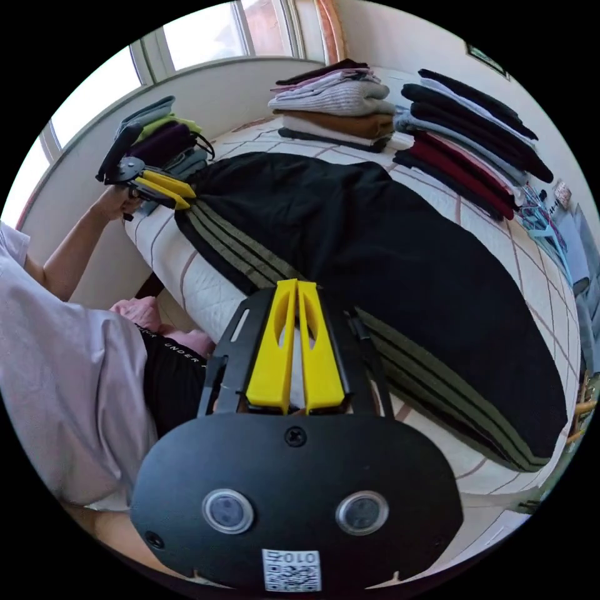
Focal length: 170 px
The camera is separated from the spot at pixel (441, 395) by 0.14 metres.
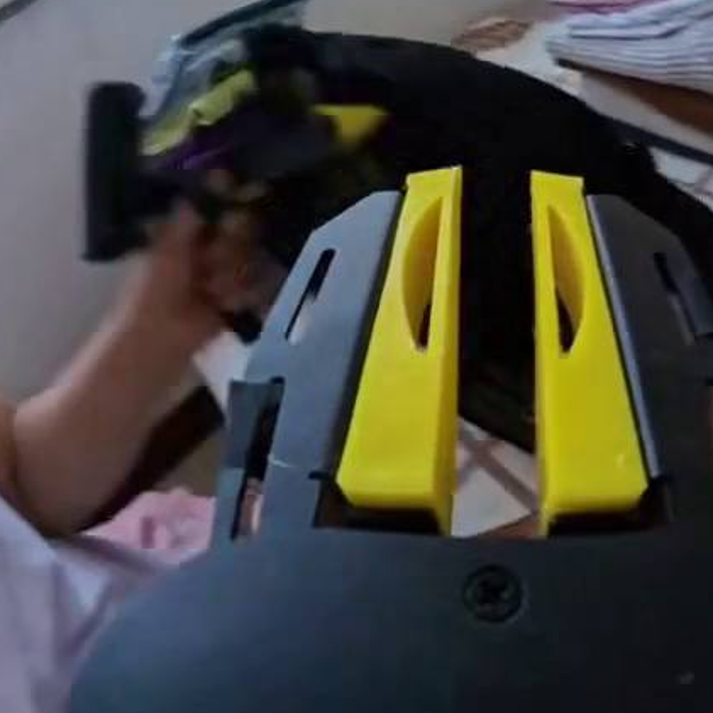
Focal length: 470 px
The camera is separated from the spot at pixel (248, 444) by 0.08 metres.
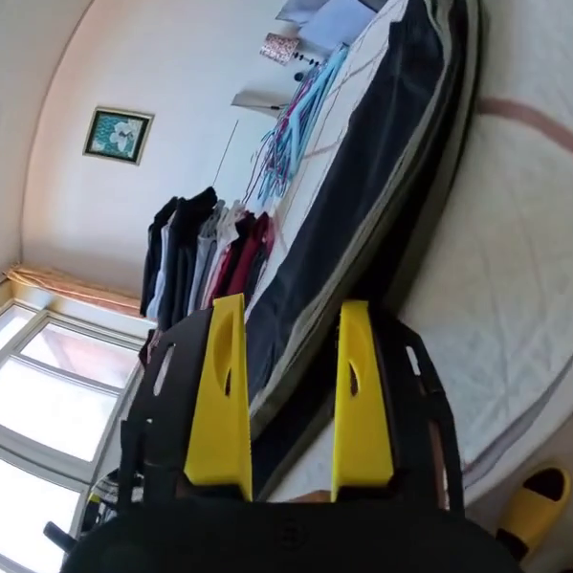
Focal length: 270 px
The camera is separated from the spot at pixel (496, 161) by 0.10 metres.
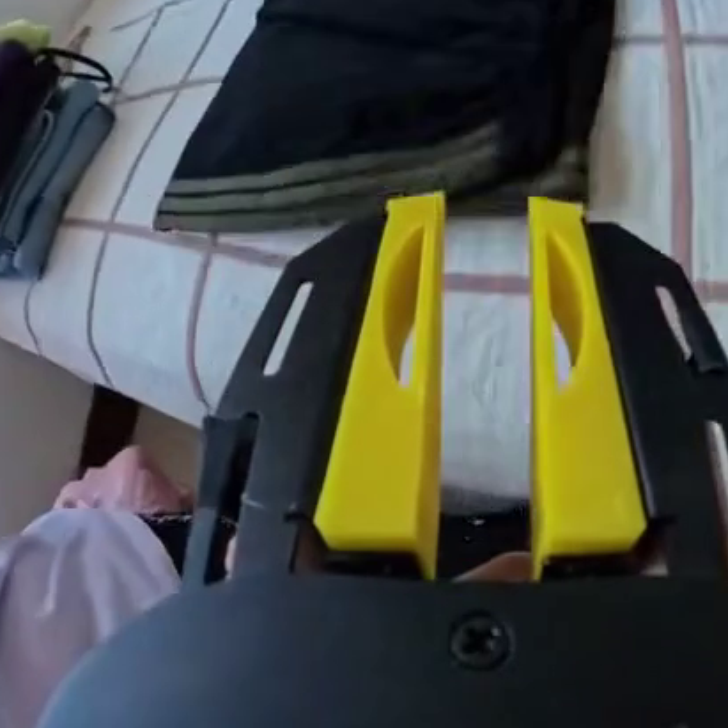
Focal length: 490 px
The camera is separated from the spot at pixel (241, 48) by 0.47 metres.
